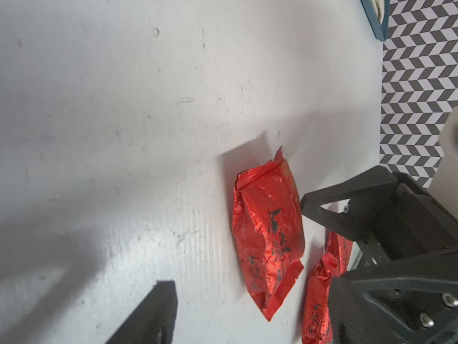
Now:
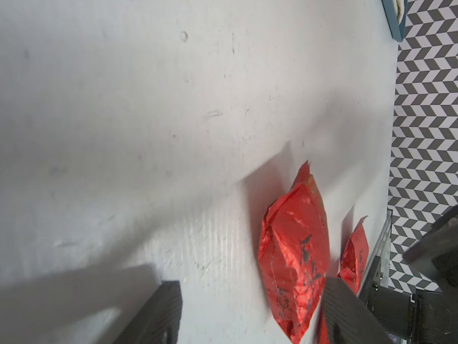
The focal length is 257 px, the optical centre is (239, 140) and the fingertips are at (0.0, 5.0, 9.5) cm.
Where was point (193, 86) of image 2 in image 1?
[165, 75]
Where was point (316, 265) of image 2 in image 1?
[286, 238]
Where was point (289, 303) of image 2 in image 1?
[260, 271]
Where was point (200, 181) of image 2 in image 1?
[175, 158]
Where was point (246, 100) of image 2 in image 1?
[218, 90]
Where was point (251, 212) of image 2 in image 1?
[226, 191]
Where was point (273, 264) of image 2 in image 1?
[244, 232]
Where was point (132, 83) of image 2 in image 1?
[109, 70]
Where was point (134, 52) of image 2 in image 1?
[110, 44]
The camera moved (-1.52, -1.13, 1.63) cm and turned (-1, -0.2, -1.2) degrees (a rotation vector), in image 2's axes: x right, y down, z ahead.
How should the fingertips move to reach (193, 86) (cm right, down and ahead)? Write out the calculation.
Match in image 1: (165, 75)
Lens distortion: small
Corrected for the turn = (165, 75) rotated by (1, 0.2, 1.2) degrees = (167, 69)
Disparity in x = 167 − 193 = -26 px
Pixels from centre = 167 − 239 = -72 px
Depth = (focal length × move right − pixels from centre × move ahead) / disparity = (257 × (-1.52) − (-72) × 1.63) / (-26) = (-390.64 − (-117.36)) / (-26) = -273.28 / (-26) = 10.5 cm
Right of the camera = (x − centre x) × depth / focal length = (193 − 239) × 10.5 / 257 = -1.9 cm
Down from the camera = (y − centre y) × depth / focal length = (86 − 140) × 10.5 / 257 = -2.2 cm
Offset = (right, down, depth) − fingertips = (-1.9, -2.2, 10.5) − (0.0, 5.0, 9.5) = (-1.9, -7.2, 1.0) cm
Between the fingers? no
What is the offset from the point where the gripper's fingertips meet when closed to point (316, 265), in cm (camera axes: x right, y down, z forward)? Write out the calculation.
Match in image 1: (286, 238)
Lens distortion: small
Corrected for the turn = (286, 238) rotated by (1, 0.2, 1.2) degrees = (285, 234)
Disparity in x = 285 − 316 = -31 px
Pixels from centre = 285 − 239 = 46 px
Depth = (focal length × move right − pixels from centre × move ahead) / disparity = (257 × (-1.52) − 46 × 1.63) / (-31) = (-390.64 − 74.98) / (-31) = -465.62 / (-31) = 15.0 cm
Right of the camera ≈ 4.4 cm
Down from the camera ≈ 6.8 cm
Offset = (right, down, depth) − fingertips = (4.4, 6.8, 15.0) − (0.0, 5.0, 9.5) = (4.4, 1.8, 5.5) cm
Between the fingers? no
